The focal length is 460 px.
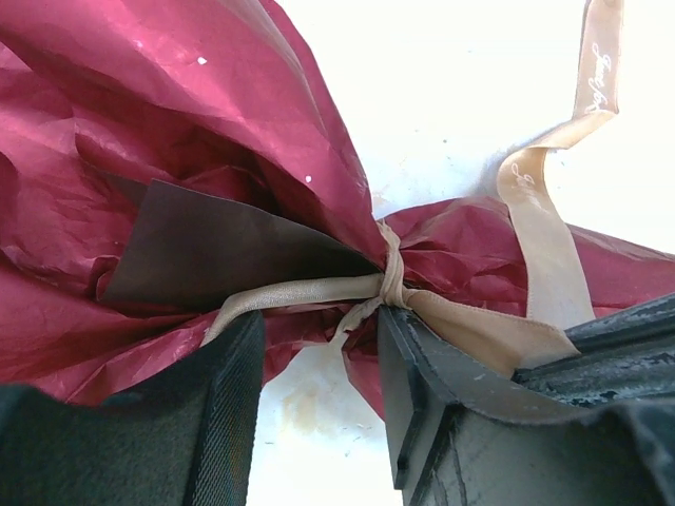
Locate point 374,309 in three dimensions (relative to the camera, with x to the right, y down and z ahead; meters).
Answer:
(0.011, 0.017, 0.140)

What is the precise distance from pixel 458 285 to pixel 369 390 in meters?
0.048

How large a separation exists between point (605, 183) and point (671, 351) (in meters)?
0.220

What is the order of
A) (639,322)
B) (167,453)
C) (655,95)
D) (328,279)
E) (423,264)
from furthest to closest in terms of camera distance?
(655,95), (423,264), (328,279), (639,322), (167,453)

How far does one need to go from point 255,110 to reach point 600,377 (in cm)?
9.4

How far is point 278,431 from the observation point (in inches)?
7.83

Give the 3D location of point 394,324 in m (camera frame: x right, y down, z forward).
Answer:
(0.015, 0.019, 0.123)

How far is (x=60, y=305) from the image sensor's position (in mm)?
132

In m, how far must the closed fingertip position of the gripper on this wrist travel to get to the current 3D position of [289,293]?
0.025

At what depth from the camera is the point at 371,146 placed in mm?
237

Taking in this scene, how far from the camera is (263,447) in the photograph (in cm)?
19.6

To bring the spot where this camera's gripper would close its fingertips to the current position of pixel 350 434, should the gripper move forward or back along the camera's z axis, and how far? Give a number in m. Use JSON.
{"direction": "forward", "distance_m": 0.057}

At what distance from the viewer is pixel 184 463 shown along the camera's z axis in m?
0.061

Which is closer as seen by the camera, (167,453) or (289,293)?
(167,453)

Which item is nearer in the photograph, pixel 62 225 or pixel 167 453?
pixel 167 453

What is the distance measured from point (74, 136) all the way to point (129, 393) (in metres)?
0.095

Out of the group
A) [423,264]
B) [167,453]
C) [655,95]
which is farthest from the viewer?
[655,95]

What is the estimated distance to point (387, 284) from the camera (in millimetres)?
134

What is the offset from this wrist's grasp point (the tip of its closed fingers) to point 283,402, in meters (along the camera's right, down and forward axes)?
(-0.020, 0.047, 0.053)

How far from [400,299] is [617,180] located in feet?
0.679

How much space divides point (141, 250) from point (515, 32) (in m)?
0.261

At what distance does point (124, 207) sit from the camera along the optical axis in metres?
0.144

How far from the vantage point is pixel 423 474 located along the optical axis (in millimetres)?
87

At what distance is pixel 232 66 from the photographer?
0.109 metres

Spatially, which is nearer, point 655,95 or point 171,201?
point 171,201

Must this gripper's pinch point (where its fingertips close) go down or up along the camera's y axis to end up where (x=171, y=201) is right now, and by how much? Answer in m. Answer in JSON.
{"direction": "up", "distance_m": 0.031}

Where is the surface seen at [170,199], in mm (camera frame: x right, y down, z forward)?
(-37, -12, 99)
